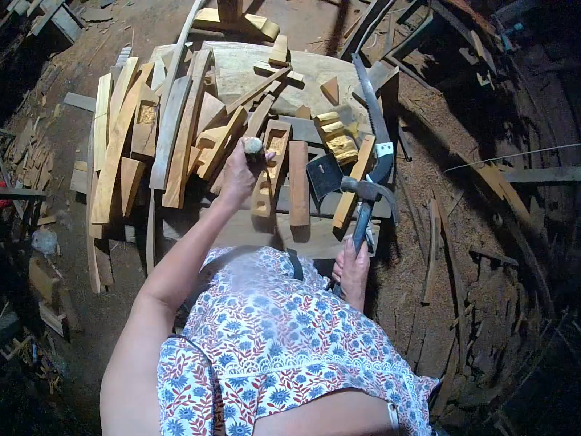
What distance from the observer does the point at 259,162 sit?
36.4cm

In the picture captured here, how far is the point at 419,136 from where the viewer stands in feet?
4.743

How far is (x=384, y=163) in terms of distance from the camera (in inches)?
24.77

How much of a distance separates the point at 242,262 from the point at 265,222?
0.645 feet

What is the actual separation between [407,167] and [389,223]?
42.2cm

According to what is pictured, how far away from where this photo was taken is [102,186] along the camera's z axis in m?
0.382

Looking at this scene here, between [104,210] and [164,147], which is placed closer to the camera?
[104,210]

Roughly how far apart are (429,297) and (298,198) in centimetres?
144.9

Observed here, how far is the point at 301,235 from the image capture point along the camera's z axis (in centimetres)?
61.1

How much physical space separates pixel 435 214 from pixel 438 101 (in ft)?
3.446

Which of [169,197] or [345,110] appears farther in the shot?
[345,110]

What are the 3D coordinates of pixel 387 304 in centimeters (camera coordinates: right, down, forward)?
(70.0, 60.6, 140.2)

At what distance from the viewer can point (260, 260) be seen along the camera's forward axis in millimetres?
394

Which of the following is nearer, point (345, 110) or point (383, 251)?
point (345, 110)

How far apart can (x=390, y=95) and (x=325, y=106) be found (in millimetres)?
1188

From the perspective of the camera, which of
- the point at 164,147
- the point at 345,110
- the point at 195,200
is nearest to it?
the point at 164,147

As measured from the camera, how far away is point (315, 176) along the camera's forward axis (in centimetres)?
59.2

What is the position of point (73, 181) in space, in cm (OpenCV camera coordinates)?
(-137.1, -24.1, 89.6)

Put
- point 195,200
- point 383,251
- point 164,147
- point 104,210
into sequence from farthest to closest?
point 383,251, point 195,200, point 164,147, point 104,210

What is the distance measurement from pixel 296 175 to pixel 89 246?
65.1 centimetres

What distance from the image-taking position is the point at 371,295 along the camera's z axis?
4.794 feet

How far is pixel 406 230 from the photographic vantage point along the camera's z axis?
4.766 feet

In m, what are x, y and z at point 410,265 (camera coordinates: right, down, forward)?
(0.882, 0.345, 1.443)
